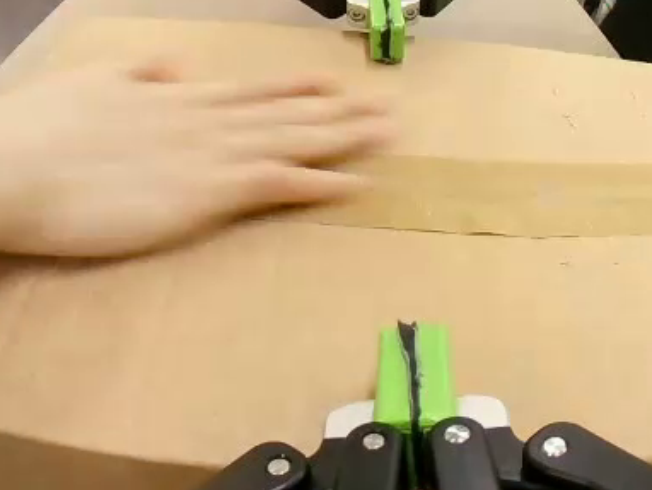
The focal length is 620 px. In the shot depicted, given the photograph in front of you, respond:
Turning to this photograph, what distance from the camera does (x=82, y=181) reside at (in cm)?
18.5

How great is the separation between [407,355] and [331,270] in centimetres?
6.9

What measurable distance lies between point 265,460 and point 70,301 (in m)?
0.107

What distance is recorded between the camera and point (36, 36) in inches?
20.81

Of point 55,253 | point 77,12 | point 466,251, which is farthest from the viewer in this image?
point 77,12

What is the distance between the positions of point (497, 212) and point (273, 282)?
0.088 metres

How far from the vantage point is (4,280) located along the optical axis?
18.5cm

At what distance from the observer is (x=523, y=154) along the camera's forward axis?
252mm

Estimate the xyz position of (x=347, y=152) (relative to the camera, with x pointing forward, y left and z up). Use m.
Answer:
(0.245, -0.008, 0.037)

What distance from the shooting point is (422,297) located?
0.634 ft

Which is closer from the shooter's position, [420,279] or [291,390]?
[291,390]

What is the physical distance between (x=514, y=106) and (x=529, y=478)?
21.7 cm

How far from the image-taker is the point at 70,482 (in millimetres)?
164

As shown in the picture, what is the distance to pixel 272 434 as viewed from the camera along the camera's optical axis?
0.157m

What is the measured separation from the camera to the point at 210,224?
0.208 meters

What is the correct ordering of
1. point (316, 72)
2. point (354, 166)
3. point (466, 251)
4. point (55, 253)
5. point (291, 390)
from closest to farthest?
point (291, 390) < point (55, 253) < point (466, 251) < point (354, 166) < point (316, 72)

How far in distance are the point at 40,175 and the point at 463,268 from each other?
140mm

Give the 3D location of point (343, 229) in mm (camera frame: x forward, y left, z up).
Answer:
(215, -6, 5)

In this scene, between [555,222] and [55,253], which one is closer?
[55,253]

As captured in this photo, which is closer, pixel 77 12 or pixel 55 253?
pixel 55 253

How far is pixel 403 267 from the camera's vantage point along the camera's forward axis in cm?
20.3

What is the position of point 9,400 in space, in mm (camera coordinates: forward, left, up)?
(155, 89, -45)

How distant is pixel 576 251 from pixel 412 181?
68 mm
